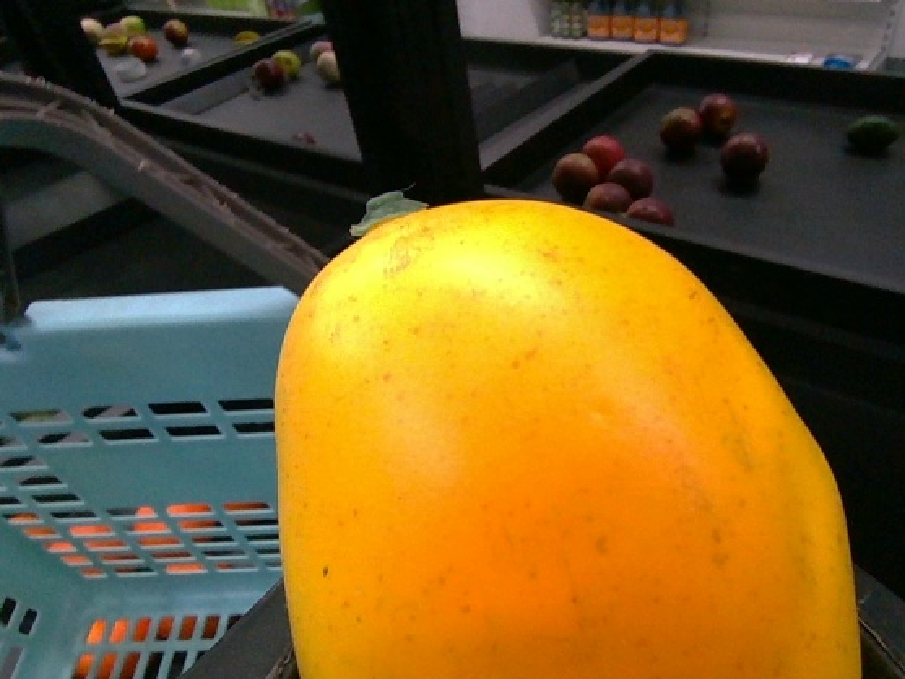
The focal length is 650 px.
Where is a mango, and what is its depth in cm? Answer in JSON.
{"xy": [554, 509], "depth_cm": 6.0}
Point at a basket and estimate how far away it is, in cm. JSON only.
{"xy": [147, 380], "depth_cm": 25.2}
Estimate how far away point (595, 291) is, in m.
0.067
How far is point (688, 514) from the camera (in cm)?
6.1
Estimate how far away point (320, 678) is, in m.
0.063
